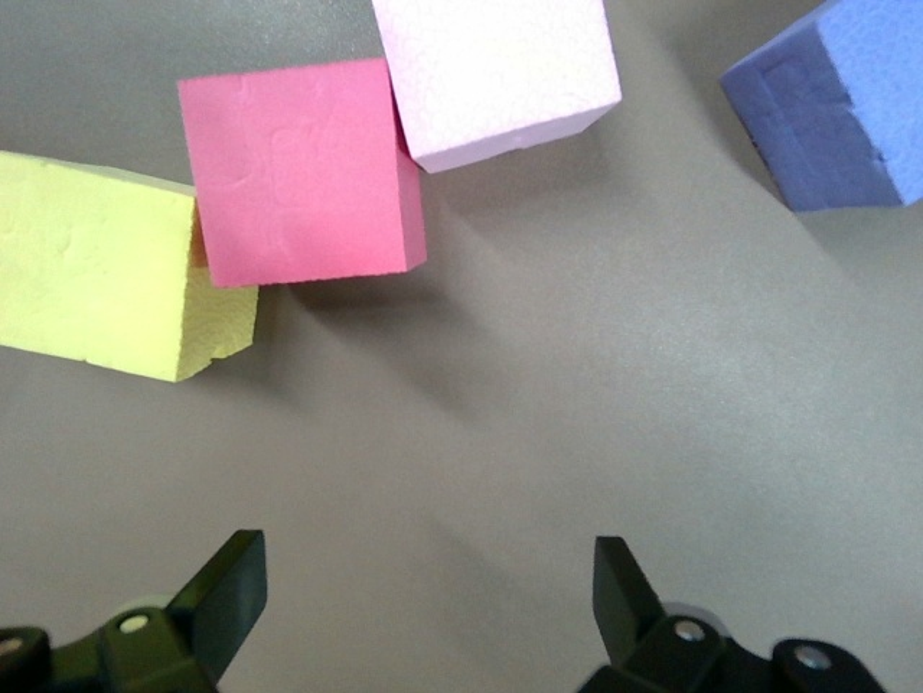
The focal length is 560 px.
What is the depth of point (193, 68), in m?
0.210
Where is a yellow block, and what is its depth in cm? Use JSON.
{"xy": [107, 288], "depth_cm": 17.0}
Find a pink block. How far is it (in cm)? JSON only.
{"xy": [306, 176], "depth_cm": 16.1}
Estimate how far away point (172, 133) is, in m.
0.216
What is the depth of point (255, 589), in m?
0.144
